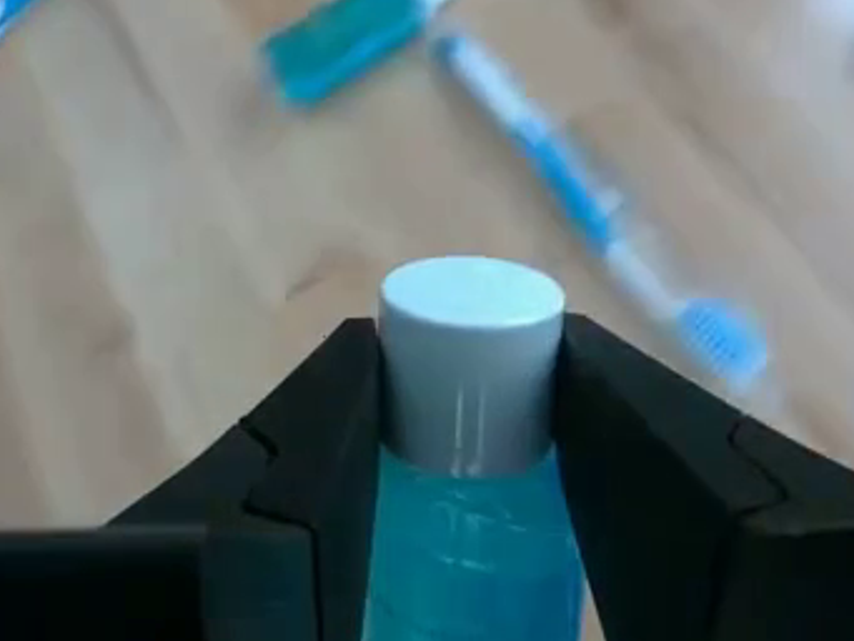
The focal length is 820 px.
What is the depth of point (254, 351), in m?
0.285
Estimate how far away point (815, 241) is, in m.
0.288
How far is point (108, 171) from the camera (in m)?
0.331
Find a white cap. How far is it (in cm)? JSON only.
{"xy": [469, 306], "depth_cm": 10.1}
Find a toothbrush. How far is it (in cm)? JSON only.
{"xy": [1, 13], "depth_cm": 37.6}
